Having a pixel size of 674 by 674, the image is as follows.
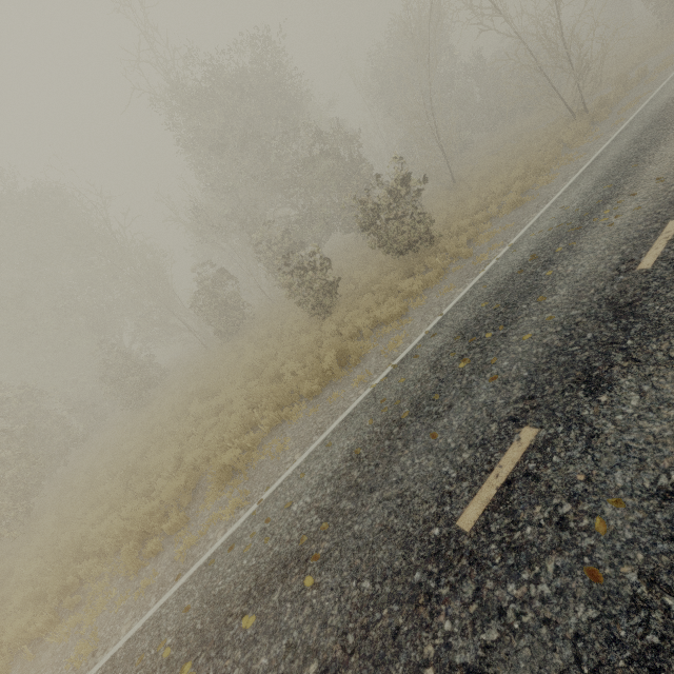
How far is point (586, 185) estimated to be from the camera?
9469 mm

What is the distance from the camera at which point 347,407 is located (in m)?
7.55

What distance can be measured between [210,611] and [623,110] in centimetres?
2122

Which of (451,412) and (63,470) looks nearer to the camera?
(451,412)

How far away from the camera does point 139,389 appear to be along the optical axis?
2080 cm

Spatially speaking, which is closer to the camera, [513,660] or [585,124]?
[513,660]

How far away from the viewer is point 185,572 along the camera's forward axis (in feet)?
20.0

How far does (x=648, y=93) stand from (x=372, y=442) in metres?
19.3

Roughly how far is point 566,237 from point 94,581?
1329cm

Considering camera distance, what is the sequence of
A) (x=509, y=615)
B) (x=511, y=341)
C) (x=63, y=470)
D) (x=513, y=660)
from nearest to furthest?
1. (x=513, y=660)
2. (x=509, y=615)
3. (x=511, y=341)
4. (x=63, y=470)

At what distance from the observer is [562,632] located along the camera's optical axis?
8.50 feet

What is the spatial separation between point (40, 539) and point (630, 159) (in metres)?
21.1

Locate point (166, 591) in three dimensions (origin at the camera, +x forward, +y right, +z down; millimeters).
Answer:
(5961, -3008, 4499)

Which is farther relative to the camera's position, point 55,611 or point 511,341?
point 55,611

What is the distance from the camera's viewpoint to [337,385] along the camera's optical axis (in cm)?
872

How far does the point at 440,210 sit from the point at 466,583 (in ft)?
56.5

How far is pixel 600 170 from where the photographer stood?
9789mm

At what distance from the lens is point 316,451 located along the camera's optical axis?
6.58 m

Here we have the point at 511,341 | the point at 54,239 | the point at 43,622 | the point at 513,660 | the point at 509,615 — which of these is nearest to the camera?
the point at 513,660

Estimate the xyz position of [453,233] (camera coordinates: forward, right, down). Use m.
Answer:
(13.33, 4.60, -4.10)

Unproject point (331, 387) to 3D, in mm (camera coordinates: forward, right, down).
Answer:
(8875, -153, 1317)

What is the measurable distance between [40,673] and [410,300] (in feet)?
37.9

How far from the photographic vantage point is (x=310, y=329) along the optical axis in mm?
13172
